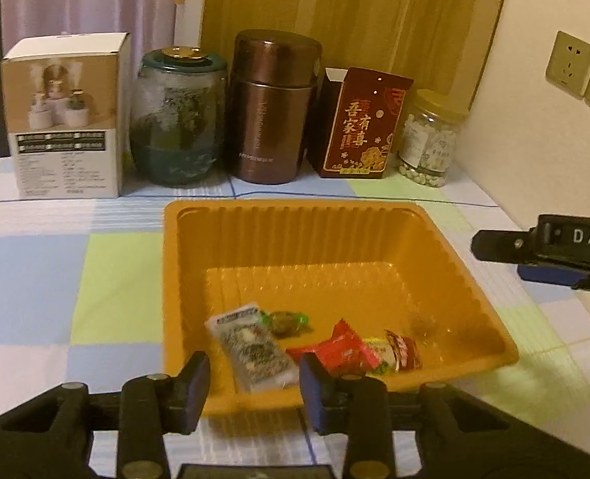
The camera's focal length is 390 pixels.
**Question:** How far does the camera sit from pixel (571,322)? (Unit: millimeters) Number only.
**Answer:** 421

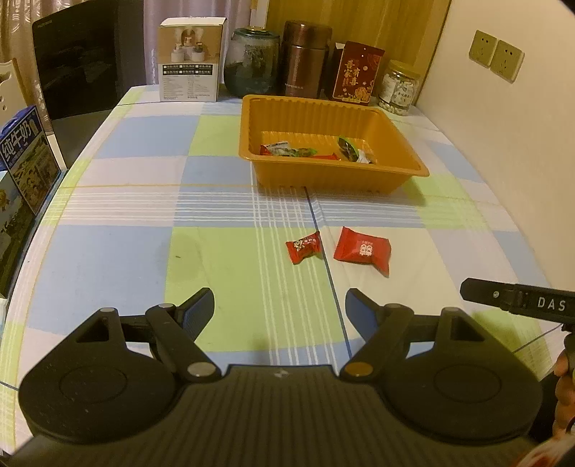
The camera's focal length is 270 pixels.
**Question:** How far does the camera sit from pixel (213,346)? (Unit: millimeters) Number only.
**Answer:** 222

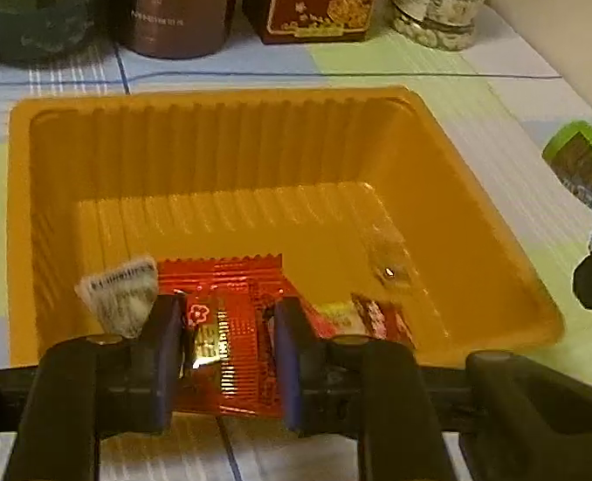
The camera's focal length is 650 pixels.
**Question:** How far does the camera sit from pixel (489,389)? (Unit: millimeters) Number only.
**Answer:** 91

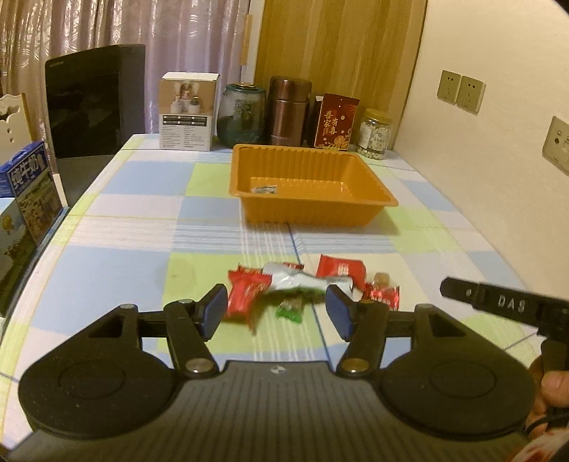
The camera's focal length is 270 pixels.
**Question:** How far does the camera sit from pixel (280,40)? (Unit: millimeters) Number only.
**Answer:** 595

